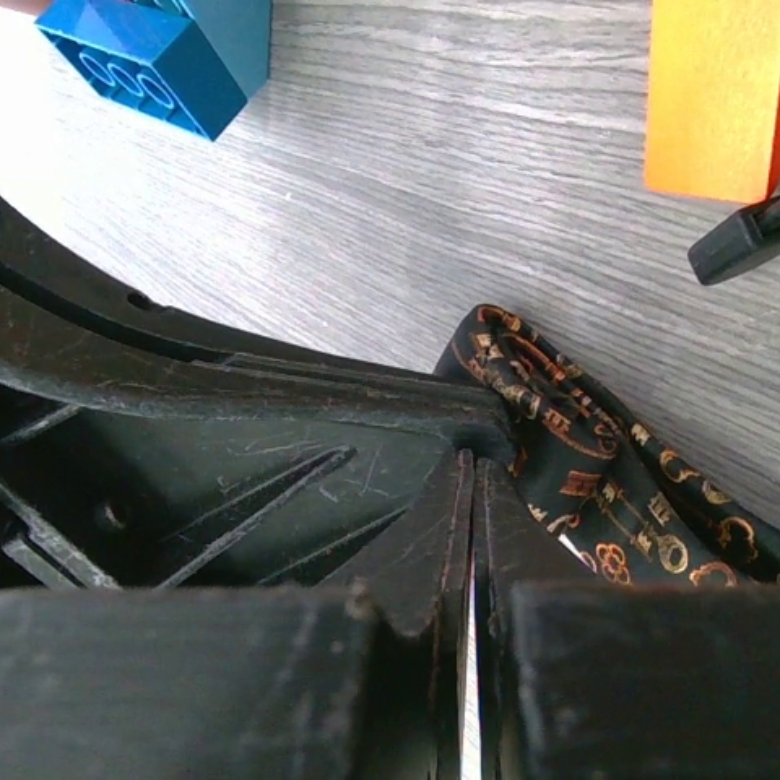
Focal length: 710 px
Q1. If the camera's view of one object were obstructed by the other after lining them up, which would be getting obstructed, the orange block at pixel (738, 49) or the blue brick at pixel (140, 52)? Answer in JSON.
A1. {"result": "the blue brick"}

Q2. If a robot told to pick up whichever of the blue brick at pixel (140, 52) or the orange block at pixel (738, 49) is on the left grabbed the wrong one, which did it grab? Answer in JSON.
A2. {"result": "the orange block"}

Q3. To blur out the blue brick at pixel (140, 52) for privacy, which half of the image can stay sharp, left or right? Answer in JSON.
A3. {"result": "right"}

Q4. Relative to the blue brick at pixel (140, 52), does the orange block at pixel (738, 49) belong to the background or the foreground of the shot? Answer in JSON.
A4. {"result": "the foreground"}

